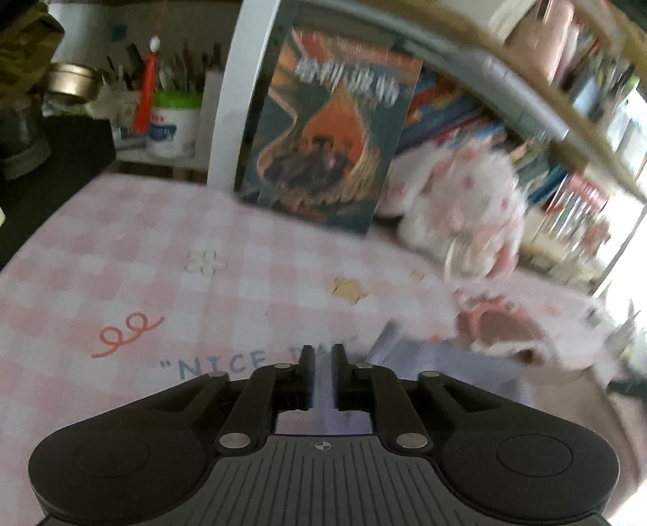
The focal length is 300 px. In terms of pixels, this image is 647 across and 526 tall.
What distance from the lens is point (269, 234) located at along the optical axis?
1.081 ft

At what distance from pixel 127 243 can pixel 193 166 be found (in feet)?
0.69

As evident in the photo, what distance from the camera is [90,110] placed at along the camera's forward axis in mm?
313

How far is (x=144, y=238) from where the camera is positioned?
0.862 ft

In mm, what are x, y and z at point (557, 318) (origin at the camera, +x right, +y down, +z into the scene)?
(409, 69, 411)

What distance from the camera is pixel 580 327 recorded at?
16.52 inches

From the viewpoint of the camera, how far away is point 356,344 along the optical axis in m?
0.25

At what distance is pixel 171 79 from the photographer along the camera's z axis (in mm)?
392

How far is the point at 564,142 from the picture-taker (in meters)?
0.50

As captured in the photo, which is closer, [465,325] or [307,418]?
[307,418]

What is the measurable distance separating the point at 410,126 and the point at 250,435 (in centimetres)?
46.5

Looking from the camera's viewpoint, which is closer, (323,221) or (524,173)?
(323,221)

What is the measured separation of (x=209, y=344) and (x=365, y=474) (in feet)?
0.59

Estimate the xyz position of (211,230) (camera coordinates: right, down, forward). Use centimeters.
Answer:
(-12.1, -5.1, 30.3)

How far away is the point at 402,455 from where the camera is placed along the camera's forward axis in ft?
0.18

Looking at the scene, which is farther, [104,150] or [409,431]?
[104,150]

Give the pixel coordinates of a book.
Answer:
[324, 138]

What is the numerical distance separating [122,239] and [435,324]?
0.33 m
